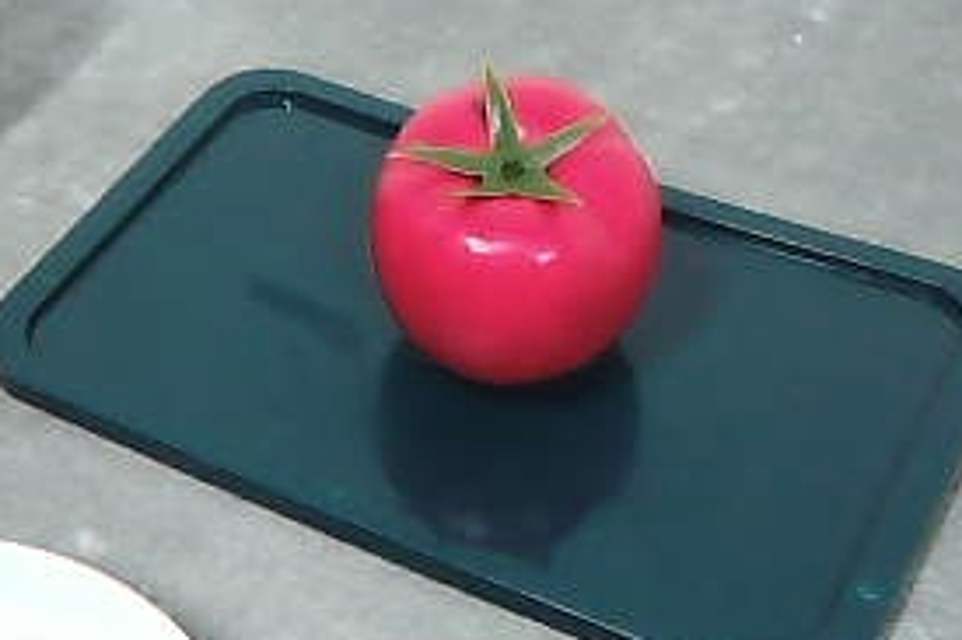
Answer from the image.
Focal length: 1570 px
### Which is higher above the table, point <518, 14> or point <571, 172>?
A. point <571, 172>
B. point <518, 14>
A

